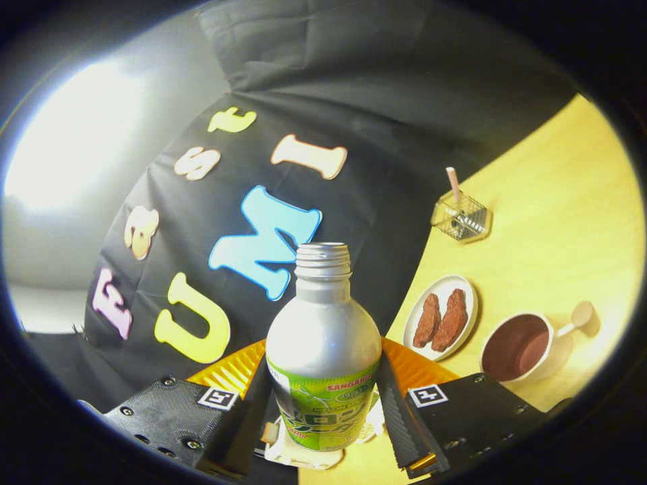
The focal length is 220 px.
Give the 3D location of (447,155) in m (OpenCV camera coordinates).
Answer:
(0.459, -0.377, 0.675)

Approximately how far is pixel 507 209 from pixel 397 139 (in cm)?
54.4

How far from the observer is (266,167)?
71.9 cm

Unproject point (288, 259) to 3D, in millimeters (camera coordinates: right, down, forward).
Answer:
(-104, 55, 641)

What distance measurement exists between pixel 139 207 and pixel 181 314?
0.561 meters

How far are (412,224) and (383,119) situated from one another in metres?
0.477

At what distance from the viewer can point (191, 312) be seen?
59.1cm

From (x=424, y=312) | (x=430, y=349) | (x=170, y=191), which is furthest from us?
(x=170, y=191)

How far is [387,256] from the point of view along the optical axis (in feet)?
2.130

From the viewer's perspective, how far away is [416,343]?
1.171 ft

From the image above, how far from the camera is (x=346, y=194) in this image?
69.7 cm

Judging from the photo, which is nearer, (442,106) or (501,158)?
(501,158)

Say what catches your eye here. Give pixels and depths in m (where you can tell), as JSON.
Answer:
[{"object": "uncapped bottle", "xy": [323, 349], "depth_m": 0.089}, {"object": "table", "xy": [560, 222]}, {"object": "cup", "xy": [520, 347]}]

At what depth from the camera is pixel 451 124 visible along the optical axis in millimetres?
580

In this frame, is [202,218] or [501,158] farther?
[202,218]

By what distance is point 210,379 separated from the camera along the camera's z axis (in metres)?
0.077

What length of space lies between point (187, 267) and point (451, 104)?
110.7cm

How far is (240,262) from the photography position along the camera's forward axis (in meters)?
0.636
